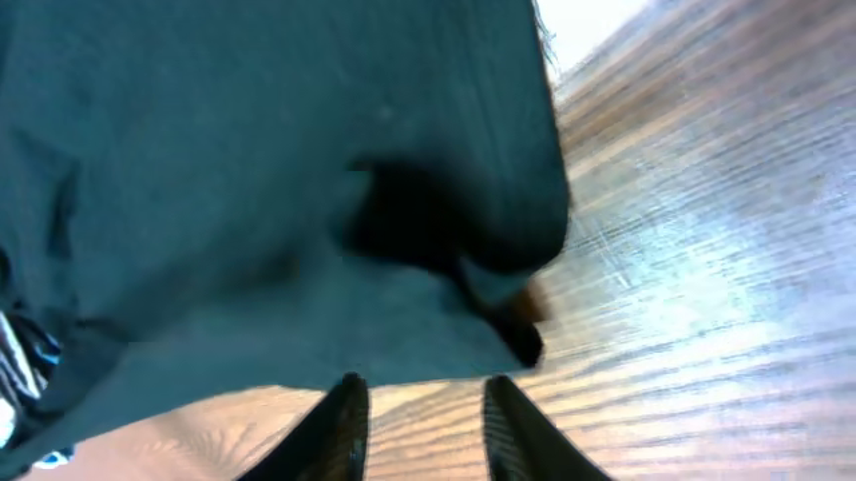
| end effector tip to the black garment at (218,124) distance | 123 millimetres |
